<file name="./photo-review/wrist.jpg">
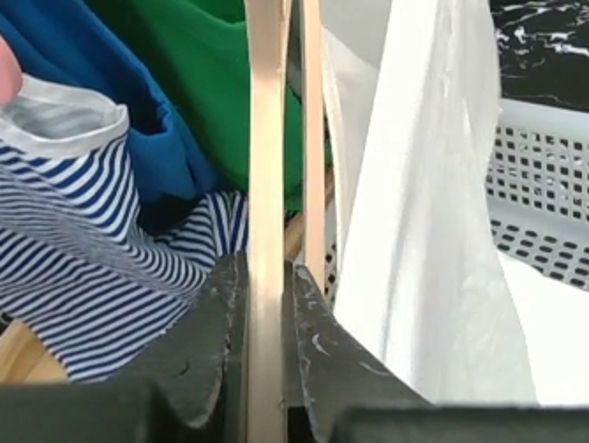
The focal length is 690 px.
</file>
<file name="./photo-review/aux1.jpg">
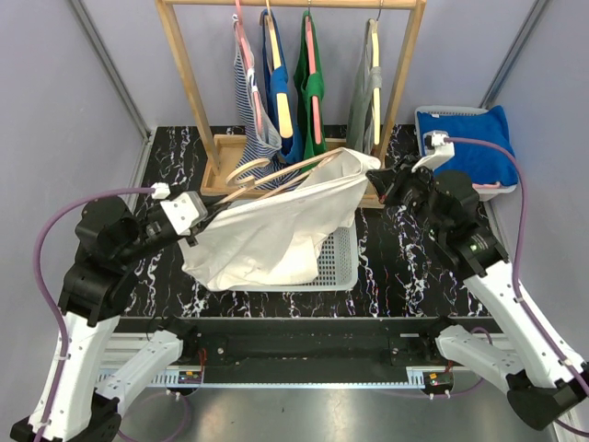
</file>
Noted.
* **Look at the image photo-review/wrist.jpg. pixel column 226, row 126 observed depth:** 0.48m
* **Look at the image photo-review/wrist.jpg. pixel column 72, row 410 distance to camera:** 0.04m
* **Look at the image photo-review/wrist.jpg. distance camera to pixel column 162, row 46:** 0.43m
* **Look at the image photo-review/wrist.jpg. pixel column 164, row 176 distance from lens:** 0.47m
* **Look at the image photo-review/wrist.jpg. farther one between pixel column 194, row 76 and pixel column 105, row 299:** pixel column 105, row 299
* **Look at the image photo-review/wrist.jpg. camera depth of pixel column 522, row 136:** 0.52m
